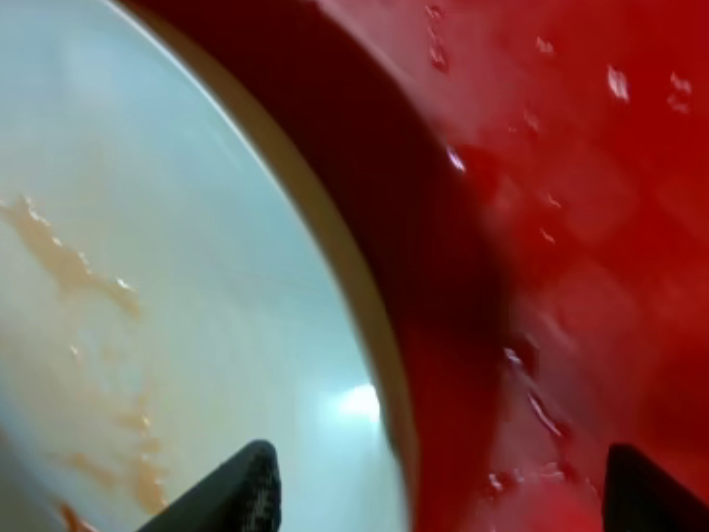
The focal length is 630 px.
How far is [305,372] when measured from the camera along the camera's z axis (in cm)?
12.5

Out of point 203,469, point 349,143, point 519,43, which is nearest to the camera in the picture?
point 519,43

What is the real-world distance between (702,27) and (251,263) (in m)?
0.09

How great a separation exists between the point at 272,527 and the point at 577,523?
2.14 inches

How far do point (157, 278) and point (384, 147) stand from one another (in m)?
0.06

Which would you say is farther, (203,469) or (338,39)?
(203,469)

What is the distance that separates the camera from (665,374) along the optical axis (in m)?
0.09

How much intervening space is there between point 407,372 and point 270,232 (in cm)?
3.6

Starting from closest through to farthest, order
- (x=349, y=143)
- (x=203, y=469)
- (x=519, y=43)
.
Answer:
1. (x=519, y=43)
2. (x=349, y=143)
3. (x=203, y=469)

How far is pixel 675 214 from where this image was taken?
0.08 metres

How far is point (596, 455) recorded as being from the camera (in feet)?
0.34

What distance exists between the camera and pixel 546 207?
0.303 feet

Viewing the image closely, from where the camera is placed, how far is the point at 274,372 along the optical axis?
130mm

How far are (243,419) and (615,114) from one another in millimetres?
99

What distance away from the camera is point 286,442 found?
0.14 metres

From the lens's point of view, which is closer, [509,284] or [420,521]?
[509,284]

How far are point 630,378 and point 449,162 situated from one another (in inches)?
1.76

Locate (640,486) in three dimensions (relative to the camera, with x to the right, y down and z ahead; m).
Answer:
(0.036, 0.028, 0.075)

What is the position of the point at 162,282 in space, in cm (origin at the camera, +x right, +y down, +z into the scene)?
(-4.0, 0.3, 13.9)

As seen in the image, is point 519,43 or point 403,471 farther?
point 403,471

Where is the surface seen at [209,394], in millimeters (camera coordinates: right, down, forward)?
(-31, 28, 144)

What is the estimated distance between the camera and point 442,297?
0.11 metres

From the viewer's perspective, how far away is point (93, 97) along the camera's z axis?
129 mm
